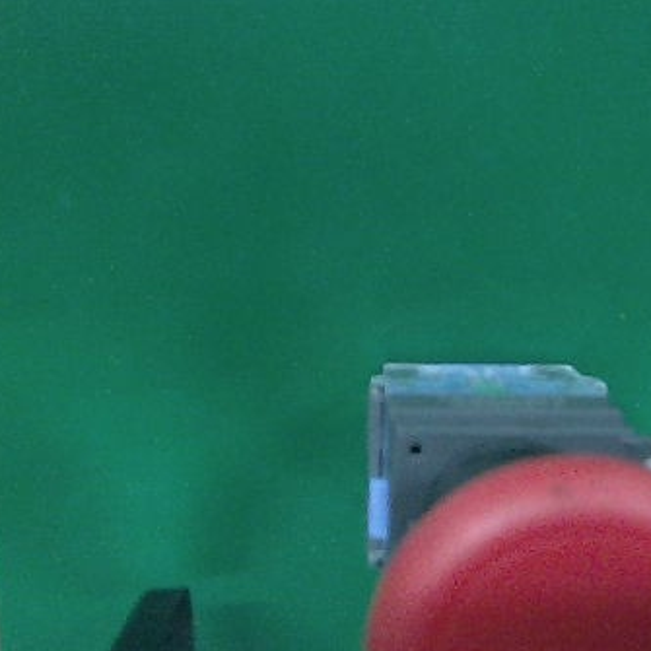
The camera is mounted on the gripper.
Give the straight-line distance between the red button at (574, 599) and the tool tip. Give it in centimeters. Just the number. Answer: 6
